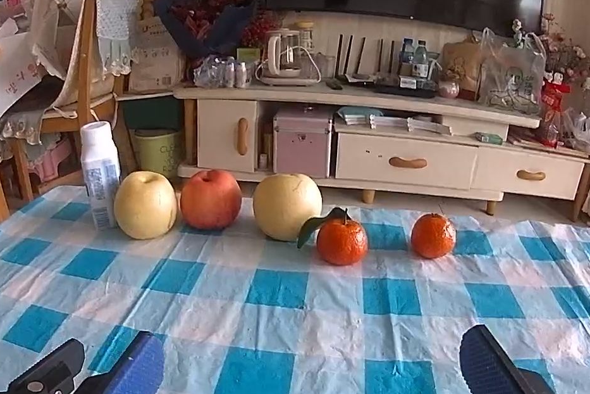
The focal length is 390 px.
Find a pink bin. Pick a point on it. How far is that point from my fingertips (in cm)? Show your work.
Where the fingertips would meet: at (314, 332), depth ≈ 12.9 cm
Pink bin: at (301, 128), depth ≈ 138.7 cm
Forward = object depth - fingertip depth = 138.7 - 12.9 = 125.8 cm
Right of the fingertips ≈ -3.7 cm
Down from the fingertips ≈ -39.2 cm
Distance = √(forward² + right² + down²) = √(125.8² + (-3.7)² + (-39.2)²) = 131.8 cm
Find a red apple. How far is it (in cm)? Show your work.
Location: (213, 197)
Opposite edges: (180, 199), (241, 199)
Span in pixels = 241 - 180 = 61 px
True span ≈ 7.4 cm
Distance = focal length · true span / span in pixels = 390 · 7.4 / 61 = 47.3 cm
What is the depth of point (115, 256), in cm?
40.7
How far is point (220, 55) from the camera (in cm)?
141.3
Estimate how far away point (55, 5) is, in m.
1.096
